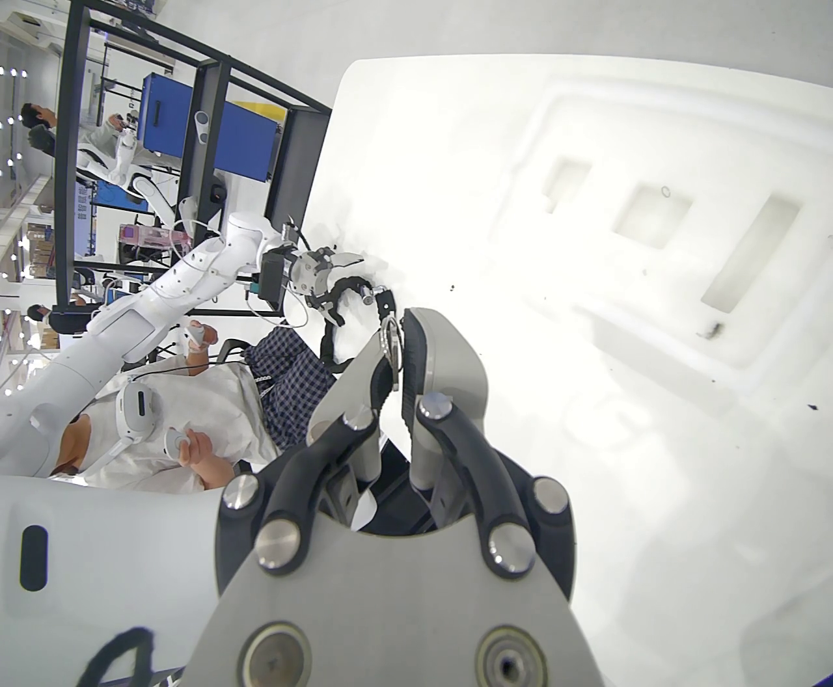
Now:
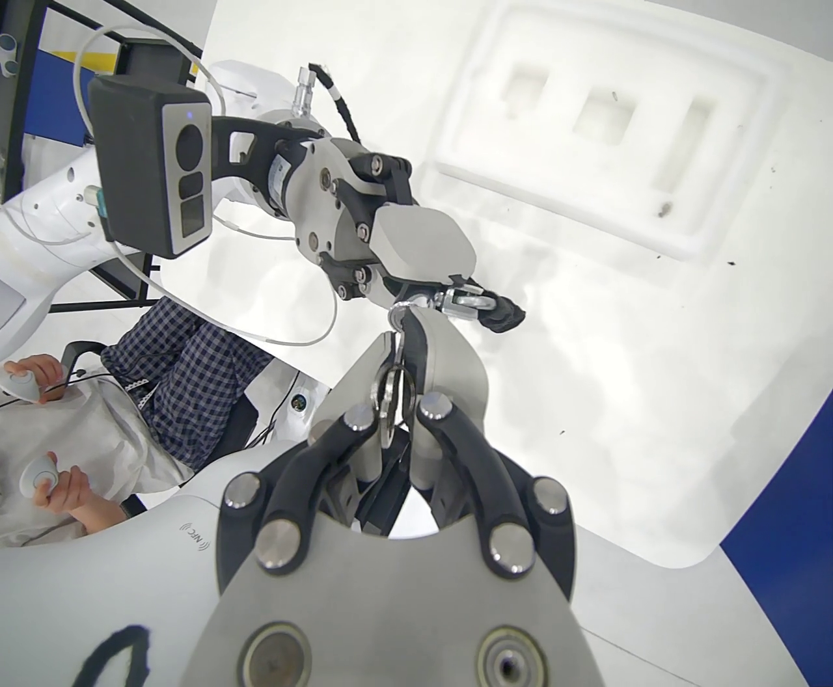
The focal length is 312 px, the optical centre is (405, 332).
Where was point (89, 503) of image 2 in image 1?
[208, 460]
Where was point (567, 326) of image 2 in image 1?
[591, 432]
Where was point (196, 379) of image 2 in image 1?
[298, 387]
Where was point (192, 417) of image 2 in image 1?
[291, 415]
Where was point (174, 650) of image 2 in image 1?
[198, 597]
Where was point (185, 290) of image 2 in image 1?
[297, 318]
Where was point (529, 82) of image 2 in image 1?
[572, 175]
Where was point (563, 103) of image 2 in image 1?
[605, 198]
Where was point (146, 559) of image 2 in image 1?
[205, 525]
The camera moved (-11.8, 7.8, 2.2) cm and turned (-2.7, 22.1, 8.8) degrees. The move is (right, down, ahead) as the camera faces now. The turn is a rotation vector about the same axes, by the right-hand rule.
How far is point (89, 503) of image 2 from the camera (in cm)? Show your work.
In image 1: (208, 460)
Lens distortion: too large to triangulate
Estimated depth: about 59.6 cm
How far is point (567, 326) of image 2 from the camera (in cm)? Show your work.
In image 1: (591, 432)
Lens distortion: small
Without the rotation = (591, 432) rotated by (2.7, -22.1, -8.8) degrees = (462, 387)
Disparity in x = 462 - 567 = -105 px
Pixels from centre = 462 - 405 = 57 px
Depth = (focal length * move right - pixels from centre * move ahead) / disparity = (312 * (-11.8) - 57 * 2.2) / (-105) = (-3681.6 - 125.4) / (-105) = -3807 / (-105) = 36.3 cm
